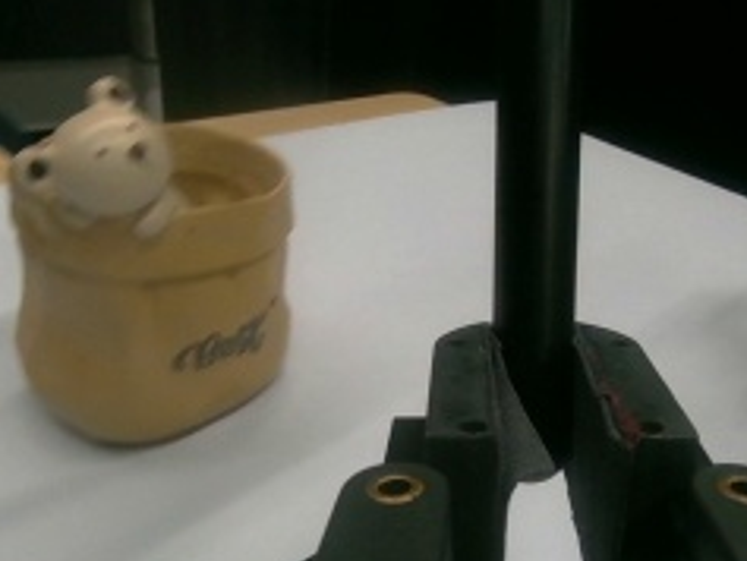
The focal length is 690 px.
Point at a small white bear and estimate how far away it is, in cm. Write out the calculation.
Pixel: (99, 168)
Edge pixels: (61, 219), (158, 130)
Apparent size = sqrt((158 - 61)^2 + (219 - 130)^2) = 132 px
Physical size ≈ 3.3 cm
Distance = focal length * physical size / apparent size = 690 * 3.3 / 132 = 17.2 cm
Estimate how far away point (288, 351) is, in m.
0.269
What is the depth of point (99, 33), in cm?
153.5
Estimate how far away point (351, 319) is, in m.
0.295
